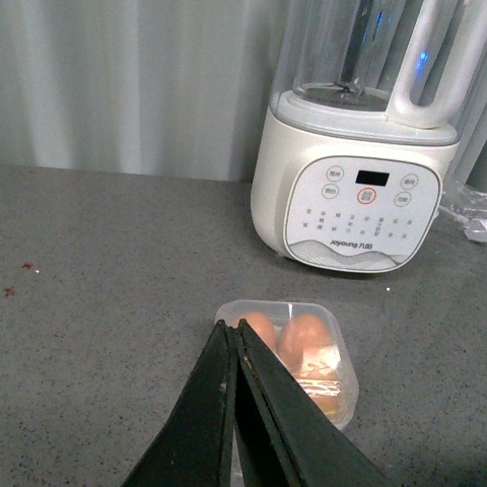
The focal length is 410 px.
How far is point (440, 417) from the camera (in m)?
0.317
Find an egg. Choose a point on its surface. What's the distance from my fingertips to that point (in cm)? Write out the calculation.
Where the fingertips would meet: pixel (224, 334), depth ≈ 10.2 cm
Egg: pixel (265, 325), depth ≈ 31.8 cm
Ahead = object depth - fingertip depth = 31.8 - 10.2 = 21.6 cm
Right of the fingertips ≈ 5.1 cm
Down from the fingertips ≈ 3.8 cm
Straight-line distance = √(ahead² + right² + down²) = √(21.6² + 5.1² + 3.8²) = 22.5 cm
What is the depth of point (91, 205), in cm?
60.3
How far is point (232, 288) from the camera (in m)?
0.445
